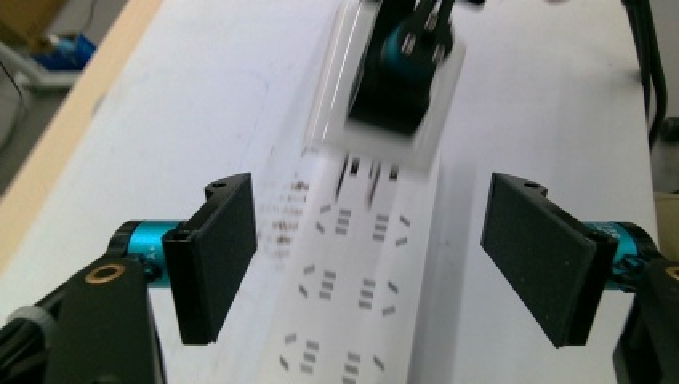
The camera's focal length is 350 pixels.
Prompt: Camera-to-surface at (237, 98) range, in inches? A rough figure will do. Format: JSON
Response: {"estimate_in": 13}

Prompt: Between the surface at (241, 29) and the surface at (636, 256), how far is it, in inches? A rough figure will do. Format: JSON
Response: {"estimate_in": 16}

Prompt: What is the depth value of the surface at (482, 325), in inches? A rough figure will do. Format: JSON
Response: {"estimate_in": 8}

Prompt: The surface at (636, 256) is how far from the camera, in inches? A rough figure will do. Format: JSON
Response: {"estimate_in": 3}

